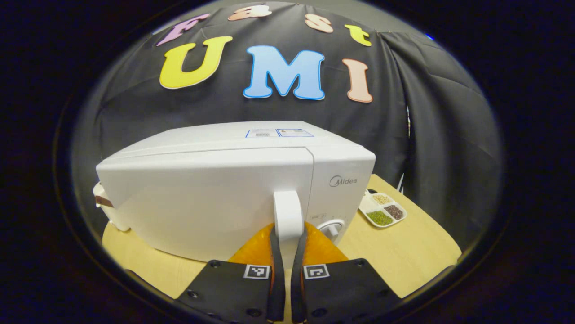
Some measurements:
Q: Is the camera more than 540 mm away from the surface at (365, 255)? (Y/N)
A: N
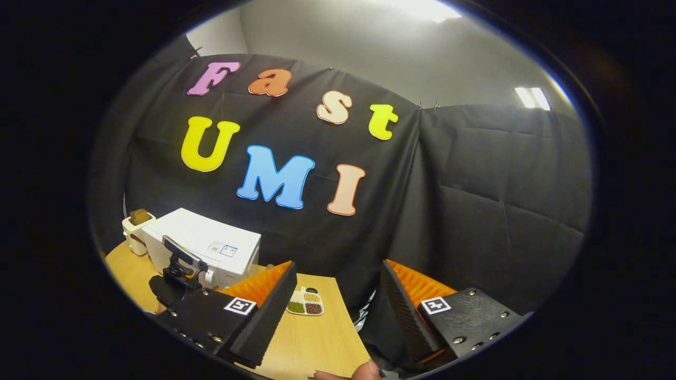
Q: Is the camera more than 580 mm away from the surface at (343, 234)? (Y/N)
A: Y
